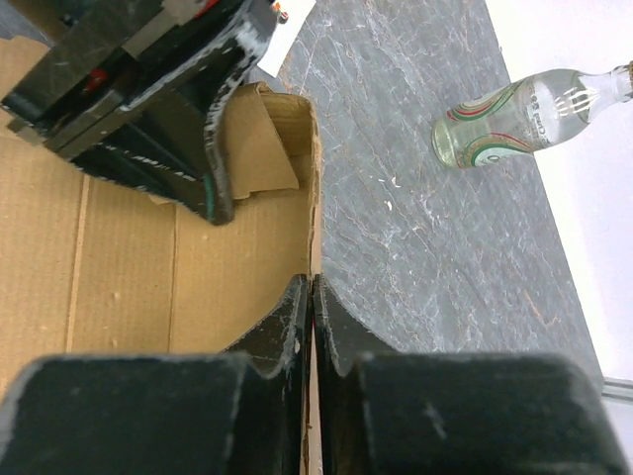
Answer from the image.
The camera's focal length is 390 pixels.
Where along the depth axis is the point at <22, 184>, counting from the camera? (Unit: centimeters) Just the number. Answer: 16.3
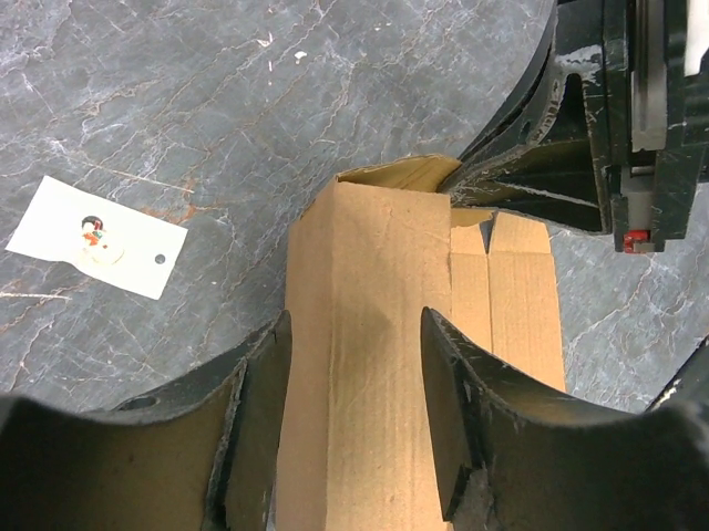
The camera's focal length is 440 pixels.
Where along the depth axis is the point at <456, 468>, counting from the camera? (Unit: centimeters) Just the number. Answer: 9.5
